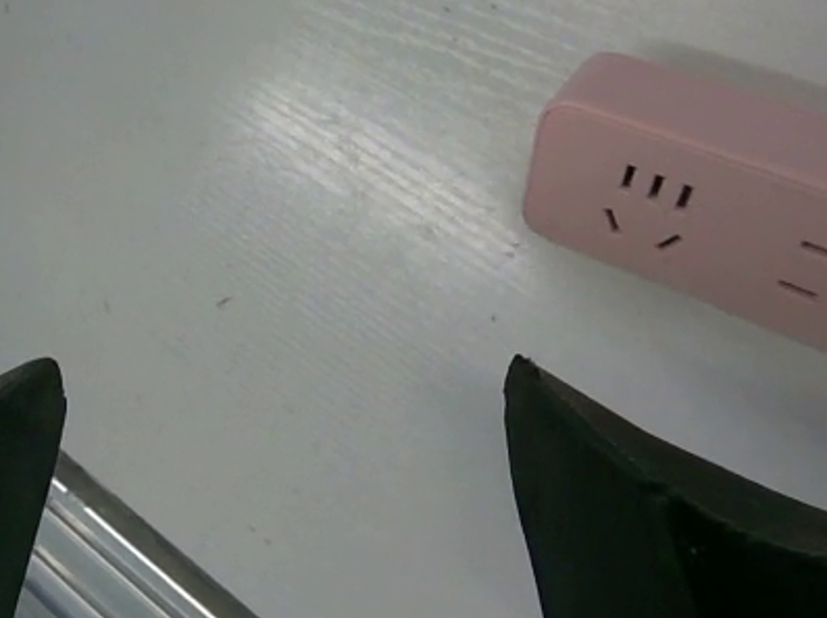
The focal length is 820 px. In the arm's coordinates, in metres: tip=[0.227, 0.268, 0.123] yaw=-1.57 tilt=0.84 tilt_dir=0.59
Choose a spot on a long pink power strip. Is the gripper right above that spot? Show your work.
Long pink power strip: at (803, 221)
Where the gripper would land: (497, 274)
Gap right in the picture ~ 0.078 m
Gap up in the picture ~ 0.026 m
Picture right, in the arm's axes = (cos(yaw), sin(yaw)) = (cos(-1.57), sin(-1.57)) = (0.001, -1.000)
Picture up, in the arm's axes = (-sin(yaw), cos(yaw)) = (1.000, 0.001)
Move = gap right * picture right + gap up * picture up = 0.078 * (0.001, -1.000) + 0.026 * (1.000, 0.001) = (0.026, -0.078) m
Target = tip + move = (0.227, 0.268) + (0.026, -0.078) = (0.253, 0.190) m
Length of the move = sqrt(0.026**2 + (-0.078)**2) = 0.082 m
Lined up (within 0.02 m)? 0.082 >= 0.02, so no
